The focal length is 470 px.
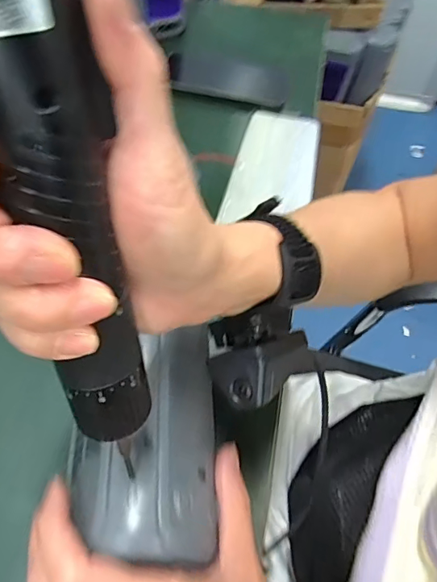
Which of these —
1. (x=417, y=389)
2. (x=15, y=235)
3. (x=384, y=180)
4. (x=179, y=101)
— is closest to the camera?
(x=15, y=235)

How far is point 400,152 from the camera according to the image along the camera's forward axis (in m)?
1.67

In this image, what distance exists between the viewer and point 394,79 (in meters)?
1.75

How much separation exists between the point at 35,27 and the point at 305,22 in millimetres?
729

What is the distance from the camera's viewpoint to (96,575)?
220 mm

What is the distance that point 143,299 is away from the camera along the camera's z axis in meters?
0.19

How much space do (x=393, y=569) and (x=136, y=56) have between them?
346mm

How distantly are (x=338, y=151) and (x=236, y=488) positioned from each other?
0.83 meters

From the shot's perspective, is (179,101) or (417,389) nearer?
(417,389)

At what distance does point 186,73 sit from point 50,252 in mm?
522

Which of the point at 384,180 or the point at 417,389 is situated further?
the point at 384,180

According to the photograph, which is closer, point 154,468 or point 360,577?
point 154,468

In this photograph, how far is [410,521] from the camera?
349mm

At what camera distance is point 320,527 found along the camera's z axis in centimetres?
38.2

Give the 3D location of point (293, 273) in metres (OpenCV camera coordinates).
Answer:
(0.037, -0.011, 0.245)

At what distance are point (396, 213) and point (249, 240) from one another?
0.16 meters

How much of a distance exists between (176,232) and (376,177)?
5.270ft

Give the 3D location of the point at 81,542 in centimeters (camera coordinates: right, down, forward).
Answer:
(-6.3, 11.1, 22.4)

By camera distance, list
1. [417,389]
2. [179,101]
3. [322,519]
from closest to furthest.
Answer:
[322,519] < [417,389] < [179,101]

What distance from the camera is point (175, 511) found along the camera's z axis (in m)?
0.24

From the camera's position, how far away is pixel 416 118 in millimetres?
1769

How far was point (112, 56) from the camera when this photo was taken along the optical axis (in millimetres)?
125

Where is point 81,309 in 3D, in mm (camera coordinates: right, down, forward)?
(-44, 5, 147)
